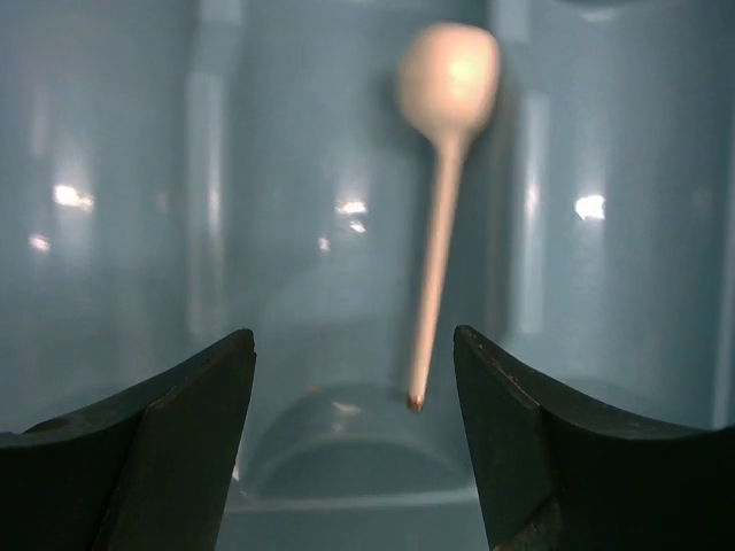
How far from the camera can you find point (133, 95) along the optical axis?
0.701 ft

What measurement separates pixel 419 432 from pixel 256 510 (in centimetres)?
8.7

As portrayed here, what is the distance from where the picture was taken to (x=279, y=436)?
21.8 centimetres

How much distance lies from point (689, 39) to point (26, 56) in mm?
314

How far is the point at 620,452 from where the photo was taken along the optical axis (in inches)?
1.96

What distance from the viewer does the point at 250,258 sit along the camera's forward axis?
8.30 inches

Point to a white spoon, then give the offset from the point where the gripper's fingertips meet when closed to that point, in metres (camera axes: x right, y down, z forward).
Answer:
(448, 71), offset (0.037, -0.103, 0.032)

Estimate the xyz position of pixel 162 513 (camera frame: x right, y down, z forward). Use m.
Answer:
(-0.038, 0.043, 0.083)

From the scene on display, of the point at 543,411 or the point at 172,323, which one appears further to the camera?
the point at 172,323

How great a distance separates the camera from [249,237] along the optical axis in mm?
210

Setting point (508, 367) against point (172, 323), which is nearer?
point (508, 367)

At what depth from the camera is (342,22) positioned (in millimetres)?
212

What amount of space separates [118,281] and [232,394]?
13.1cm

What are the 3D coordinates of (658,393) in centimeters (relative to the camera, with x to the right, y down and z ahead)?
(15.5, 6.1, 24.1)

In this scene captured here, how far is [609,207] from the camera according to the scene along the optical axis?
0.801 ft

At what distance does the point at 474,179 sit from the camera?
20.7 centimetres

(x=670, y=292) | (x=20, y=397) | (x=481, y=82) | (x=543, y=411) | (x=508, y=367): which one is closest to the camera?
(x=543, y=411)

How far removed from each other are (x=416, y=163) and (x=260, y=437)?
148 mm
